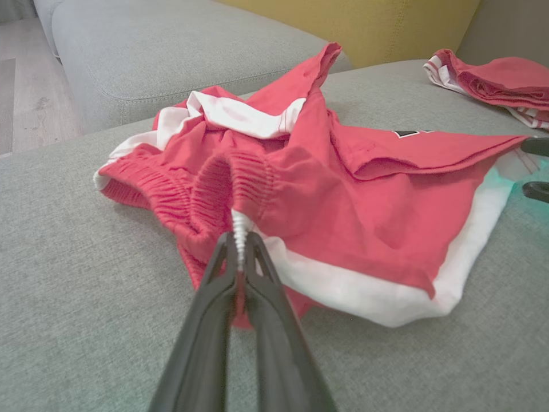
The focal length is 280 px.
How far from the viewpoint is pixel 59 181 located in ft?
0.635

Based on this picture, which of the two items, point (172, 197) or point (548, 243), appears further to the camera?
point (548, 243)

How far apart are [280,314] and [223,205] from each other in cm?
5.7

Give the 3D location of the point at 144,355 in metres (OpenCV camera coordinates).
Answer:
(-0.056, 0.066, 0.112)

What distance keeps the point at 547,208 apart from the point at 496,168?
0.046 m

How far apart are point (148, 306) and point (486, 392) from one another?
0.517 ft

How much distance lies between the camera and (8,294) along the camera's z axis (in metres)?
0.123

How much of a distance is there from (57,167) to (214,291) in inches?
8.64

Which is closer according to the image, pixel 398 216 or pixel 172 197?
pixel 172 197

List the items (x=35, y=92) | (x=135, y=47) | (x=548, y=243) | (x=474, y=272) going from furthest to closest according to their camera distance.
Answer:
(x=35, y=92)
(x=135, y=47)
(x=548, y=243)
(x=474, y=272)

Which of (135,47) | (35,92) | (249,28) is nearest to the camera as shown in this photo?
(135,47)

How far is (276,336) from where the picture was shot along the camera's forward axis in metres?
0.063

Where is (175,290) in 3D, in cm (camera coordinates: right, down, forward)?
(-5.0, 4.3, 13.5)

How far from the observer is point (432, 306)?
130 millimetres

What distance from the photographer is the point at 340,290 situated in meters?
0.113

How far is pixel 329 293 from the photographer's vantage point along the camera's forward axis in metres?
0.112

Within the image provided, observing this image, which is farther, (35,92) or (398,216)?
(35,92)

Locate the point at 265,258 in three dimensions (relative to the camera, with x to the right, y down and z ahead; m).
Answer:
(-0.003, 0.016, 0.085)

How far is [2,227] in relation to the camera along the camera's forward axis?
154 mm

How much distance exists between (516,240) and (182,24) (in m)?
0.700

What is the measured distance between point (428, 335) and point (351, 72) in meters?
0.402

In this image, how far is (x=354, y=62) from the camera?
2.301 feet

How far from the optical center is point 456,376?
0.418 feet
